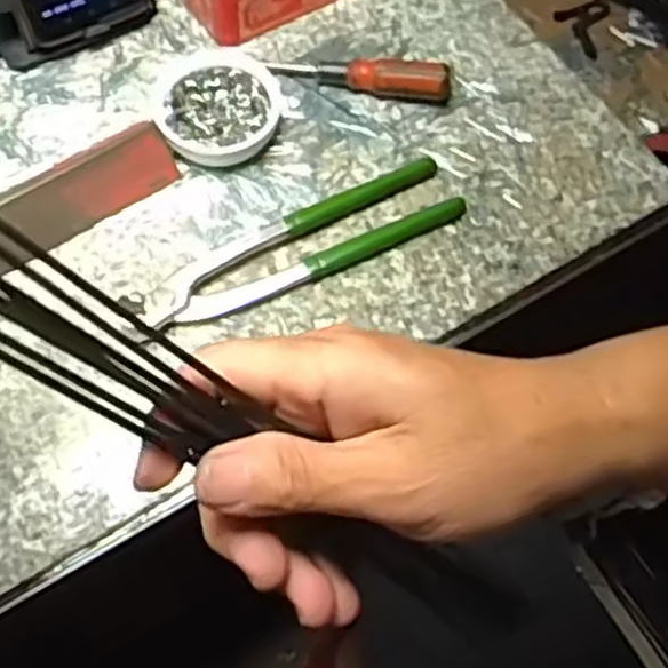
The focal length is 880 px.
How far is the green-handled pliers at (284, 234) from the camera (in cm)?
48.3
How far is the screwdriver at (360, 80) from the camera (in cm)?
54.0
